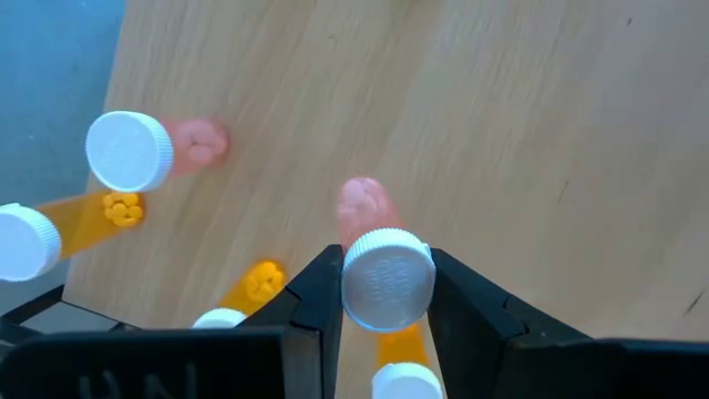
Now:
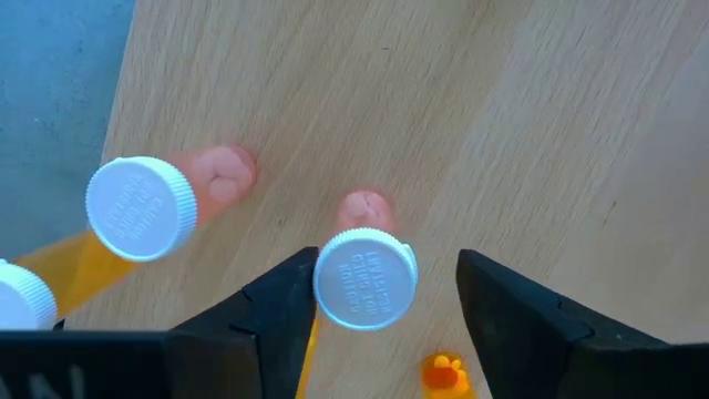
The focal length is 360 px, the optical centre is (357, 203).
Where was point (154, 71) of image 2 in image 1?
[143, 59]
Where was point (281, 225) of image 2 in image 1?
[252, 189]
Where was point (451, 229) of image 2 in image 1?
[395, 188]
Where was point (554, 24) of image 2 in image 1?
[467, 14]
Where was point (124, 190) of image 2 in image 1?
[117, 136]
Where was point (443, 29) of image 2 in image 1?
[378, 20]
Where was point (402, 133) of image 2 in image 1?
[350, 106]
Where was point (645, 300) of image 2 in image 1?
[599, 275]
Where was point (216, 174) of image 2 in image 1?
[195, 141]
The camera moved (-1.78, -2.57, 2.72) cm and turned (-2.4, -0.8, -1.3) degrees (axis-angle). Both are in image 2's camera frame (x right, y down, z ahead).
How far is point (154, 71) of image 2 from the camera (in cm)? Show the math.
In image 1: (143, 59)
Lens distortion: small
With the camera's turn undone = (143, 59) rotated by (2.4, 0.8, 1.3) degrees = (149, 38)
Shift in y = 38 - 71 = -33 px
Pixels from centre = 38 - 203 = -165 px
Depth = (focal length · move down - pixels from centre · move ahead) / shift = (360 · (-2.57) - (-165) · 2.72) / (-33) = (-925.2 - (-448.8)) / (-33) = -476.4 / (-33) = 14.4 cm
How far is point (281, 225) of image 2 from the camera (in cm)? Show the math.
In image 1: (252, 189)
Lens distortion: small
With the camera's turn undone = (252, 189) rotated by (2.4, 0.8, 1.3) degrees = (258, 172)
Shift in y = 172 - 225 = -53 px
Pixels from centre = 172 - 203 = -31 px
Depth = (focal length · move down - pixels from centre · move ahead) / shift = (360 · (-2.57) - (-31) · 2.72) / (-53) = (-925.2 - (-84.32)) / (-53) = -840.88 / (-53) = 15.9 cm
